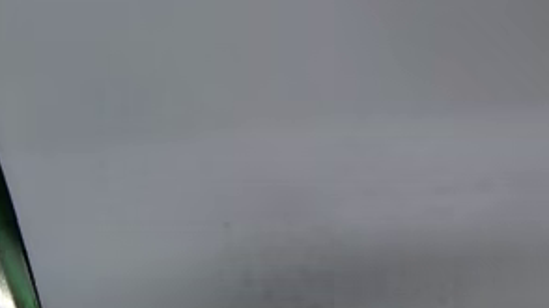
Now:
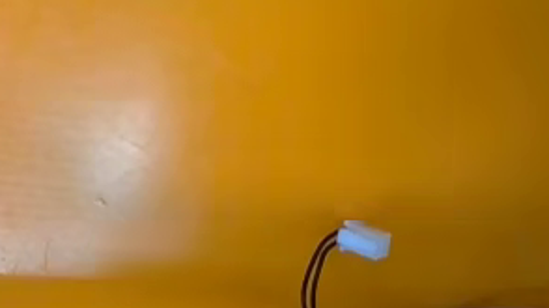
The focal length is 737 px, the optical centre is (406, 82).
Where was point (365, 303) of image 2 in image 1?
out of view
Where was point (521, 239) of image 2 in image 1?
out of view
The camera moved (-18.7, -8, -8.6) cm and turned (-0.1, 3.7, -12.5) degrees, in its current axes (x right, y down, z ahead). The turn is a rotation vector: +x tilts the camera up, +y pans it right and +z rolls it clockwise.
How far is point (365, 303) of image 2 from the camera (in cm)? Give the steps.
In image 1: out of view, so can't triangulate
Estimated depth ~ 14.4 cm
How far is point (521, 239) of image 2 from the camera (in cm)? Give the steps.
In image 1: out of view, so can't triangulate
Estimated depth ~ 14.1 cm
